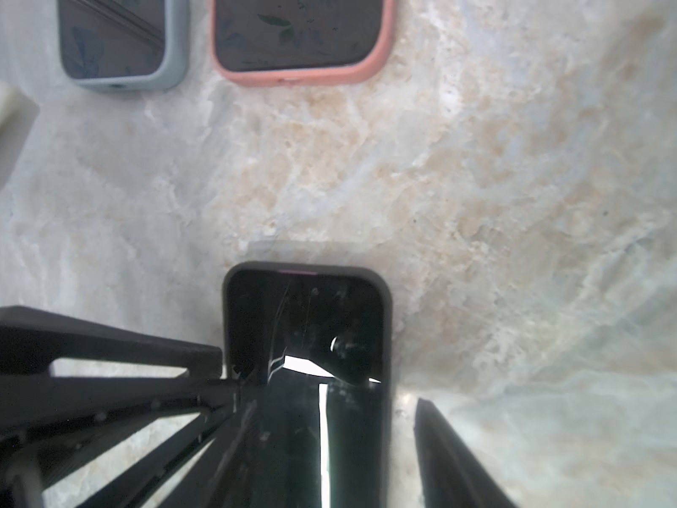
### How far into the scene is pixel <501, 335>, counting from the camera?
Approximately 10.4 centimeters.

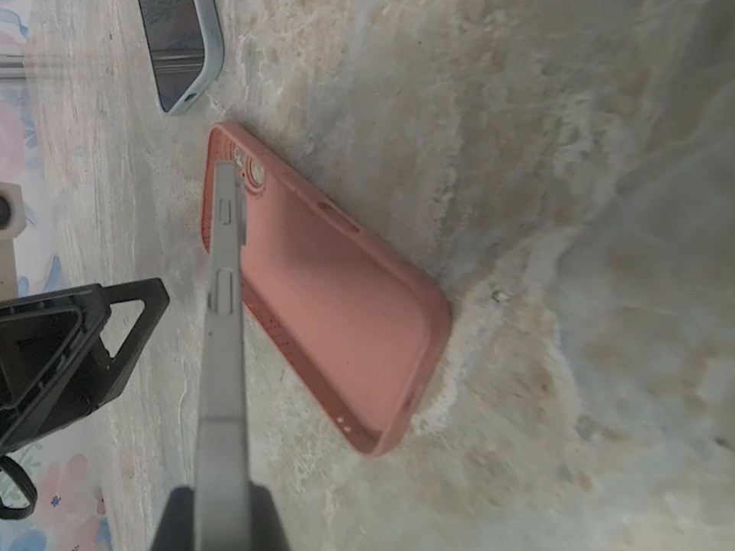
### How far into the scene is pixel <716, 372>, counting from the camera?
Approximately 13.1 centimeters.

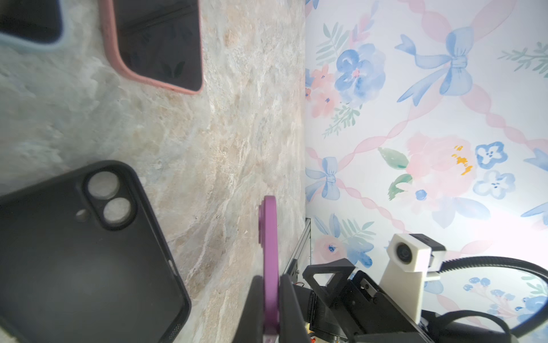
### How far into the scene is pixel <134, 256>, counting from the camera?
Approximately 13.8 centimeters.

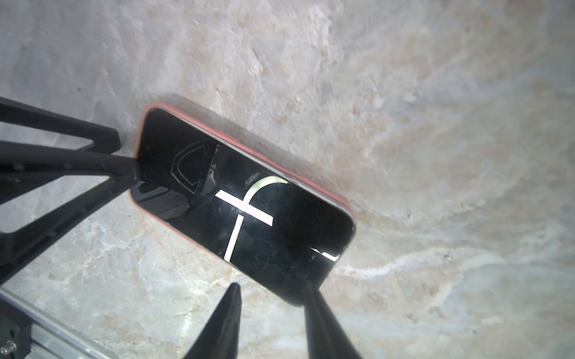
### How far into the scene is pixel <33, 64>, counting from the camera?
Approximately 15.3 centimeters.

